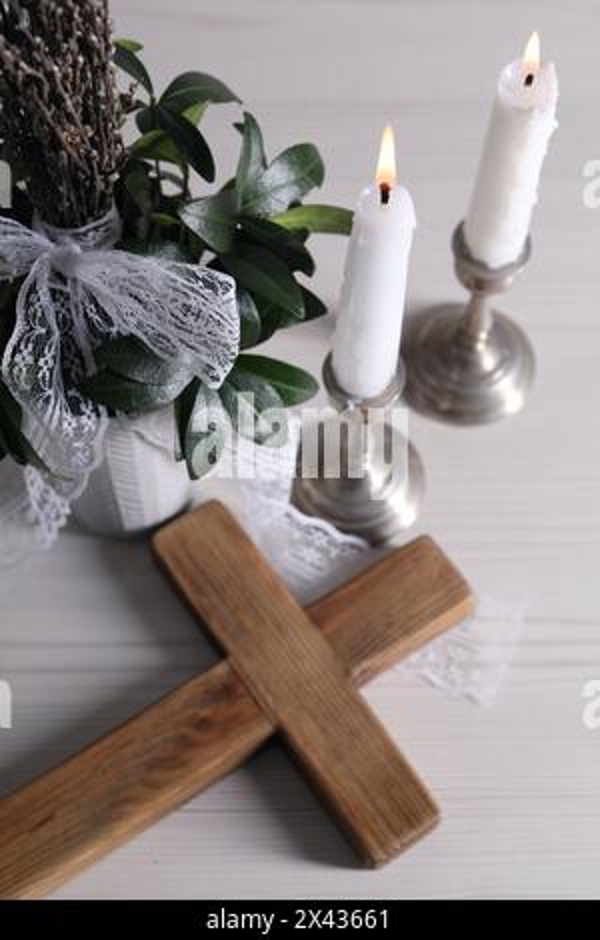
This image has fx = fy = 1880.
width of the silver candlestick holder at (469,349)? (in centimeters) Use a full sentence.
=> The silver candlestick holder at (469,349) is roughly 5.9 centimeters across.
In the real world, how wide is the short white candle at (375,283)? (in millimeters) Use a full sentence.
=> The width of the short white candle at (375,283) is 23 millimeters.
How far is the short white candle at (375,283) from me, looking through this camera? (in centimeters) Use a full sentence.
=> Along the camera's viewing axis, the short white candle at (375,283) is 70.3 centimeters out.
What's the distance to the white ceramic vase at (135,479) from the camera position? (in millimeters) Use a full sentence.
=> The white ceramic vase at (135,479) is at a depth of 767 millimeters.
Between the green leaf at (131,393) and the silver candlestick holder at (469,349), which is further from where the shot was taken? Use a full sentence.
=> Seen from the camera, of the silver candlestick holder at (469,349) and the green leaf at (131,393) the further one is the silver candlestick holder.
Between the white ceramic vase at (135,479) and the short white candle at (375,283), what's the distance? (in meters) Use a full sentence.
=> The direct distance between the white ceramic vase at (135,479) and the short white candle at (375,283) works out to 0.136 meters.
